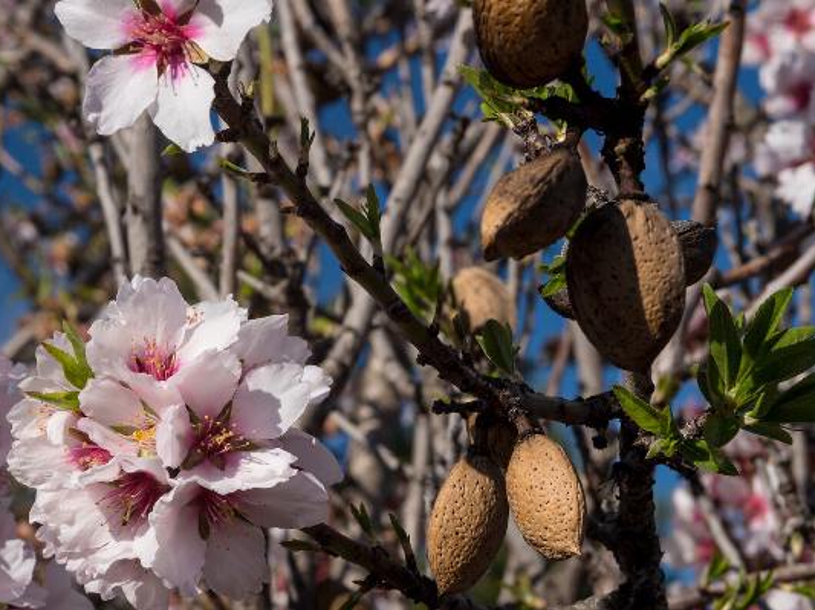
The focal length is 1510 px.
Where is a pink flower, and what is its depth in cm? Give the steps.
Pixel: (228, 532)
Endpoints: (152, 561), (326, 494)
Span in the image = sqrt((326 - 152)**2 + (561 - 494)**2) = 186 px
Physical span ~ 4.2 cm
Distance = focal length * physical span / span in the image = 1510 * 4.2 / 186 = 34.1 cm
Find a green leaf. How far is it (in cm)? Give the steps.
Pixel: (722, 338)
Endpoints: (710, 286), (731, 387)
Span in the image = sqrt((731 - 710)**2 + (387 - 286)**2) = 103 px
Physical span ~ 2.2 cm
Distance = focal length * physical span / span in the image = 1510 * 2.2 / 103 = 32.3 cm
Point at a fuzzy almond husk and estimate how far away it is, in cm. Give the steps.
Pixel: (627, 282)
Endpoints: (623, 201), (632, 370)
Span in the image = sqrt((632 - 623)**2 + (370 - 201)**2) = 169 px
Physical span ~ 3.4 cm
Distance = focal length * physical span / span in the image = 1510 * 3.4 / 169 = 30.4 cm
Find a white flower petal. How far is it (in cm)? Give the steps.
Pixel: (179, 538)
Endpoints: (178, 485), (182, 593)
Span in the image = sqrt((182 - 178)**2 + (593 - 485)**2) = 108 px
Physical span ~ 2.4 cm
Distance = focal length * physical span / span in the image = 1510 * 2.4 / 108 = 33.6 cm
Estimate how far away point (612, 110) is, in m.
0.325
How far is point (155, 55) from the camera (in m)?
0.348
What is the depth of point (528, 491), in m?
0.314
